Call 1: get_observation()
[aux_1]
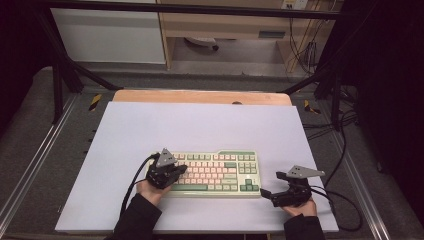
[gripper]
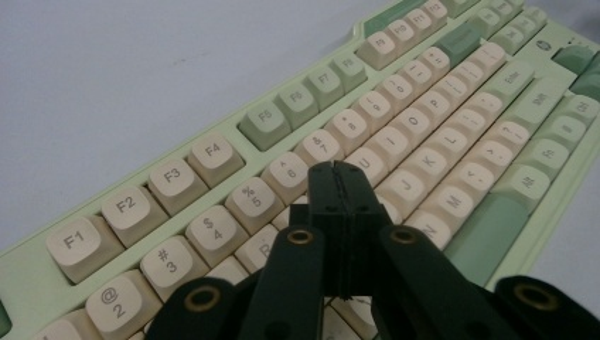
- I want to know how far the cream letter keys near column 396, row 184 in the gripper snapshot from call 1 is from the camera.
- 0.133 m from the camera.
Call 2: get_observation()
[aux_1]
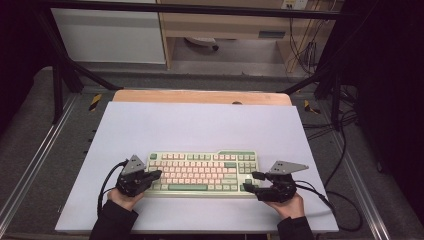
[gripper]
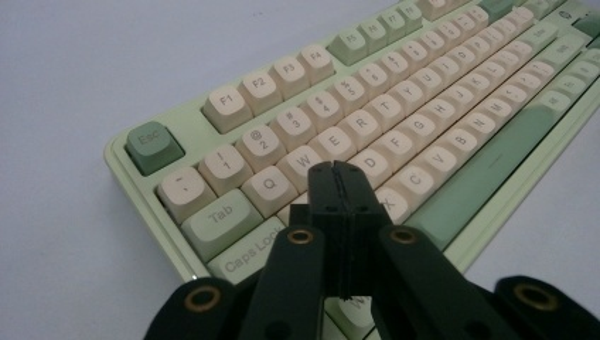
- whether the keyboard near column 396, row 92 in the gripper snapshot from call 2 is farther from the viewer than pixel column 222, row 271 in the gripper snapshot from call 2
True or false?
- true
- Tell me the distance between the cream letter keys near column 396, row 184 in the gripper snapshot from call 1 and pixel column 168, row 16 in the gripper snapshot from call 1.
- They're about 0.225 m apart.
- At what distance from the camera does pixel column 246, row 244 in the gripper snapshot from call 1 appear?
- Roughly 0.114 m from the viewpoint.
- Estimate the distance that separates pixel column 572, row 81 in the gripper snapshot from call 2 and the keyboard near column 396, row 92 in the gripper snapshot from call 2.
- Estimated: 0.119 m.
